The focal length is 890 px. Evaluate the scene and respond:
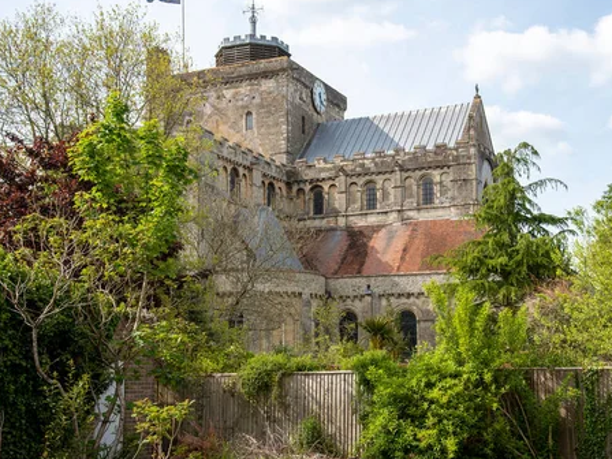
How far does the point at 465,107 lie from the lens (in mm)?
54782

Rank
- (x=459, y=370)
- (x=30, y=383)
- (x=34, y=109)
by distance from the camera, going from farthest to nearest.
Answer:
(x=34, y=109) > (x=459, y=370) > (x=30, y=383)

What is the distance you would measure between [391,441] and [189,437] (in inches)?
157

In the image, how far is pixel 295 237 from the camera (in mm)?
42566

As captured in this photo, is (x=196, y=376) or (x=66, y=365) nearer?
(x=66, y=365)

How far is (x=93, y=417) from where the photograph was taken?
1379 centimetres

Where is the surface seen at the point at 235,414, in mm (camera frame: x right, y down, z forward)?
(-1509, 3968, 19040)

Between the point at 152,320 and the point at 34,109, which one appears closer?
the point at 152,320

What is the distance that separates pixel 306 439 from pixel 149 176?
6.02 meters

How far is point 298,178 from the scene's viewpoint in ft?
174

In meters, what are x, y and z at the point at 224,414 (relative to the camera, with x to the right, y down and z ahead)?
(-1.75, 3.99, 19.15)

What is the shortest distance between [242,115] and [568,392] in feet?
139

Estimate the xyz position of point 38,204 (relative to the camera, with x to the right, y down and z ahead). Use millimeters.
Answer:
(-5824, -551, 19260)

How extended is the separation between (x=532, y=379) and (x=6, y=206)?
12.1m

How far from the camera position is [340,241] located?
49.7 meters

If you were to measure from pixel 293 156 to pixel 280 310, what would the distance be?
20.2m

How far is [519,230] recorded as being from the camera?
3158cm

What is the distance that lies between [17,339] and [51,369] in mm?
1027

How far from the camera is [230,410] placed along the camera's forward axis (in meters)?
19.1

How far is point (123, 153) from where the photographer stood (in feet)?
55.9

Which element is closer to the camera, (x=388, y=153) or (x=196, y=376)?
(x=196, y=376)

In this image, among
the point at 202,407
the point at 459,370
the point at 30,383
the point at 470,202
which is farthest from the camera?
the point at 470,202

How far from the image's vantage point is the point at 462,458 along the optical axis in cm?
1553
